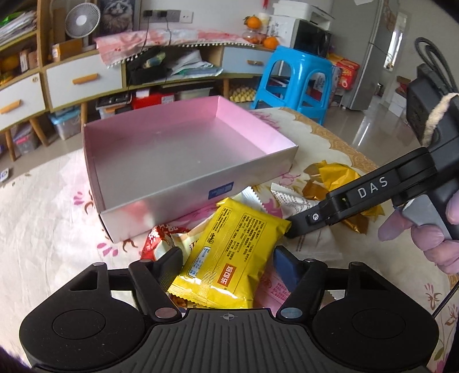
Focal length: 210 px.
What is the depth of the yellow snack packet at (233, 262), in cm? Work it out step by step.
Real size ≈ 5.4 cm
Edges: (193, 243), (262, 275)
Apparent size = sqrt((262 - 193)^2 + (275 - 243)^2) = 76 px
Depth = focal length * real size / apparent size = 210 * 5.4 / 76 = 14.9 cm
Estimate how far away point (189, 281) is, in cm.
13.7
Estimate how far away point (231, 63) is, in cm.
105.8
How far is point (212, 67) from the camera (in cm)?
101.4
